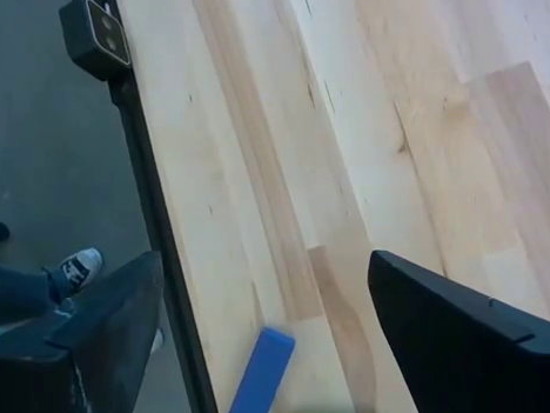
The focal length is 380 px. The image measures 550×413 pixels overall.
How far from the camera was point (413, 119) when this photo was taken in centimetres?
27.9

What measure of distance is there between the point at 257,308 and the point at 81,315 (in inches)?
8.98

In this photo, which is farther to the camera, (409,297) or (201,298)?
(201,298)

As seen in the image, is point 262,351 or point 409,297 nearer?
point 409,297

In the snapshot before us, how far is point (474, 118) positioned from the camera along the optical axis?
0.273 metres

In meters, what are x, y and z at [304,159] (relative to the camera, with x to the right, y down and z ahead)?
(0.021, -0.035, 0.289)

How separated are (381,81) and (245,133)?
107 millimetres

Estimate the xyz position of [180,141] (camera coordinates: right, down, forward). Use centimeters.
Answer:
(-7.7, -5.3, 30.6)

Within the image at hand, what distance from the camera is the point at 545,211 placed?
261mm

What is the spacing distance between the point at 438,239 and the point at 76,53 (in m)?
0.289

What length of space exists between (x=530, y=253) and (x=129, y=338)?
0.875ft

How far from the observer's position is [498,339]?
66 mm

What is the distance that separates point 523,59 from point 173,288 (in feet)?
0.973

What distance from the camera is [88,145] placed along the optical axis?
1.268 m

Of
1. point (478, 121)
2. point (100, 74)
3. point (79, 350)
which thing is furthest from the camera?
point (100, 74)

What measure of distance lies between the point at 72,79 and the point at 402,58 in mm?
1351

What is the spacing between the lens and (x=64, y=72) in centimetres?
131.0

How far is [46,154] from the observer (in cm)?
129.1

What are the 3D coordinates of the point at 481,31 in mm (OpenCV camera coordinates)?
(142, -121, 277)

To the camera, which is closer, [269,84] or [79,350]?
[79,350]

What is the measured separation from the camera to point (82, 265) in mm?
1173

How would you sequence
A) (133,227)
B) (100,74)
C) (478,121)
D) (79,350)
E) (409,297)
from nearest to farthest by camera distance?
(79,350)
(409,297)
(478,121)
(100,74)
(133,227)

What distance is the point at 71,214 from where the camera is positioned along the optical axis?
1.256 meters
